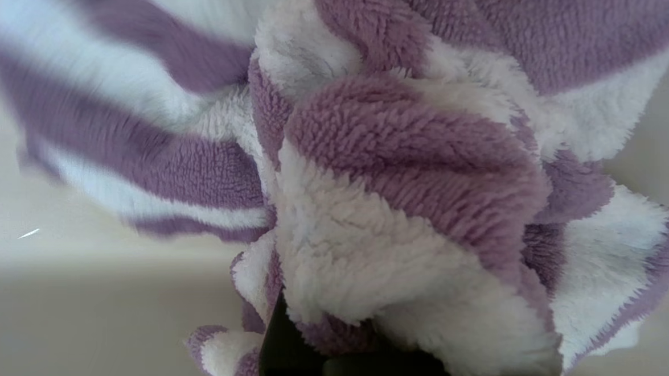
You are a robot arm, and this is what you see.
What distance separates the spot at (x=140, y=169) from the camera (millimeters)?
139 millimeters

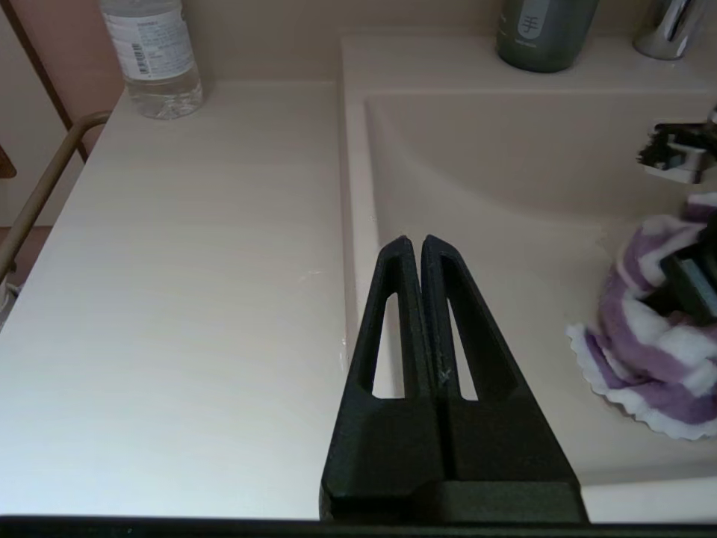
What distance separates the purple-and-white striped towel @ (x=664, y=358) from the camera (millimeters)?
337 millimeters

